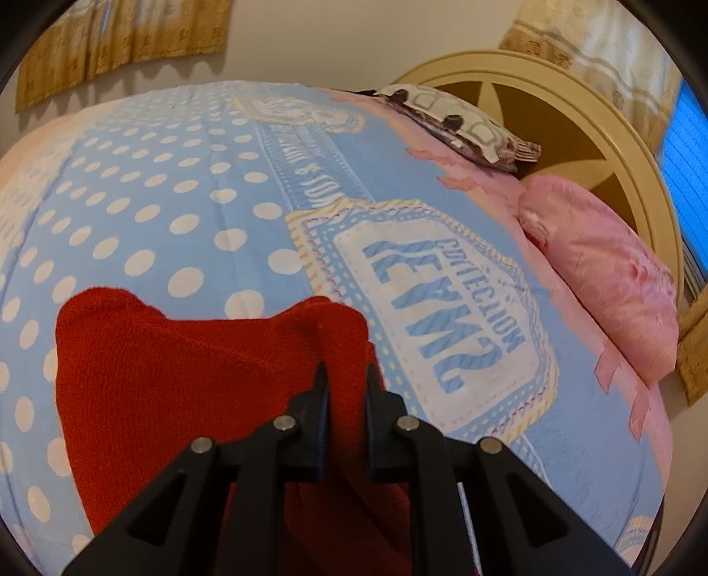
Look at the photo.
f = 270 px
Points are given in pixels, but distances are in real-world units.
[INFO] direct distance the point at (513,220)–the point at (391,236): 13.9 inches
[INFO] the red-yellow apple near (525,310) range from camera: Not found
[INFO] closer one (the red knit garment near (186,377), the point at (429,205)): The red knit garment near (186,377)
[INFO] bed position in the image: (177,177)
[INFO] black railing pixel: Black railing not visible
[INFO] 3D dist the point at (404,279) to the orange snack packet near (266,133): Not in the image
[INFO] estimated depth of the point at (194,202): 9.5 inches
